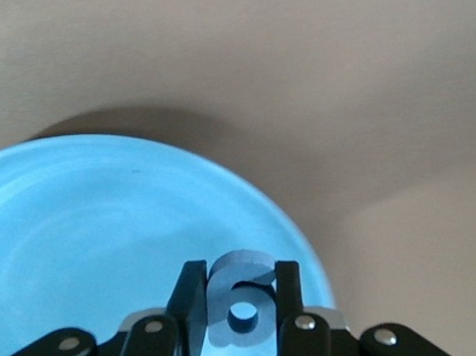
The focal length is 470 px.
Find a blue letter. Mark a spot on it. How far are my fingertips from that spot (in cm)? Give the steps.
Where the fingertips would meet: pixel (239, 286), depth ≈ 16.4 cm
Blue letter: pixel (242, 305), depth ≈ 15.4 cm
Forward = object depth - fingertip depth = 15.4 - 16.4 = -1.0 cm
Right of the fingertips ≈ 0.1 cm
Down from the fingertips ≈ 0.3 cm
Total distance = √(forward² + right² + down²) = √((-1.0)² + 0.1² + 0.3²) = 1.0 cm
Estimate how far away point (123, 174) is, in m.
0.203
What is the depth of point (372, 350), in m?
0.104
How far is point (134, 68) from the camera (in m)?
0.199
